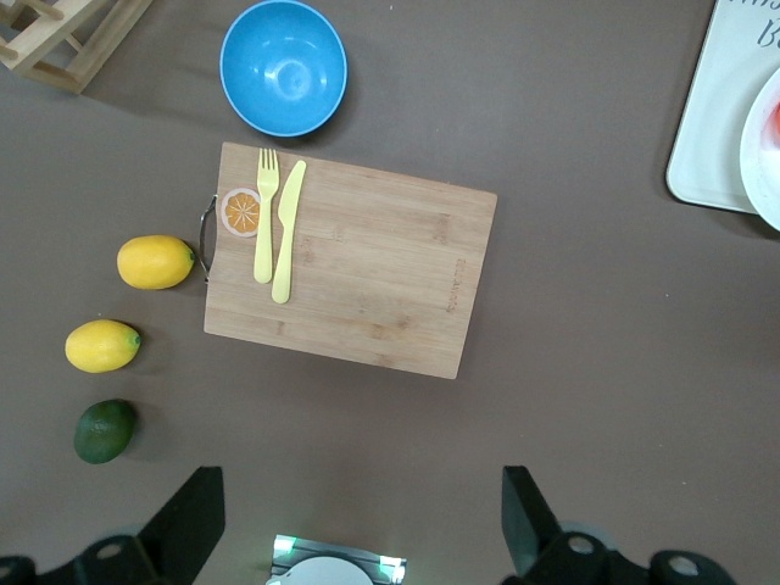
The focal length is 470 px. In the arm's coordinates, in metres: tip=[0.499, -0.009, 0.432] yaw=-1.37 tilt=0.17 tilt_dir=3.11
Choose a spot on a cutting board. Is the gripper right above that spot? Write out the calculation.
Cutting board: at (388, 246)
Spot straight below the gripper: (398, 260)
Gap right in the picture ≈ -0.012 m
Gap up in the picture ≈ 0.018 m
Picture right, in the arm's axes = (cos(yaw), sin(yaw)) = (cos(-1.37), sin(-1.37)) = (0.199, -0.980)
Picture up, in the arm's axes = (-sin(yaw), cos(yaw)) = (0.980, 0.199)
Move = gap right · picture right + gap up · picture up = -0.012 · (0.199, -0.980) + 0.018 · (0.980, 0.199) = (0.015, 0.015) m
Target = tip + move = (0.499, -0.009) + (0.015, 0.015) = (0.514, 0.006) m
Length of the move = √(0.015² + 0.015²) = 0.021 m
Lined up (within 0.02 m)? 0.021 ≥ 0.02, so no
